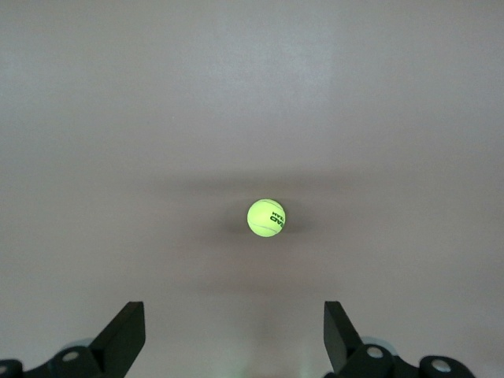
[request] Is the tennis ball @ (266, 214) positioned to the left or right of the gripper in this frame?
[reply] right
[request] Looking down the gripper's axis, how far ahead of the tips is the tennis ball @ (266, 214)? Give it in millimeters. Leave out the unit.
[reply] 313
